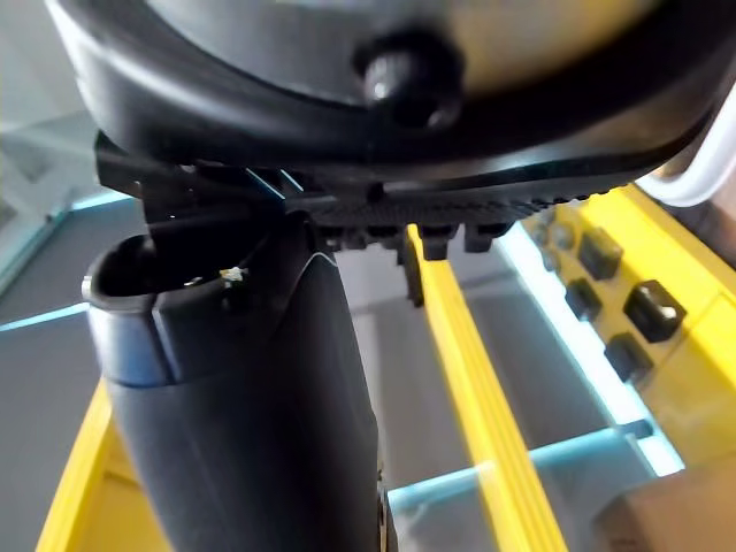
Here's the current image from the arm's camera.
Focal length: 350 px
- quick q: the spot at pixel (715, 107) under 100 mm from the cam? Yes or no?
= yes
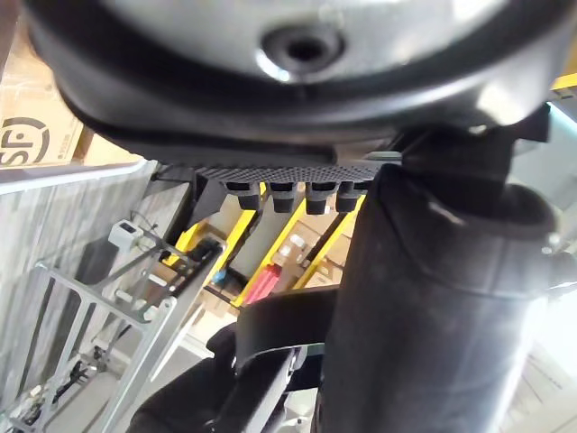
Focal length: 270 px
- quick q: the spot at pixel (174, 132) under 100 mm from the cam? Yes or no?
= yes
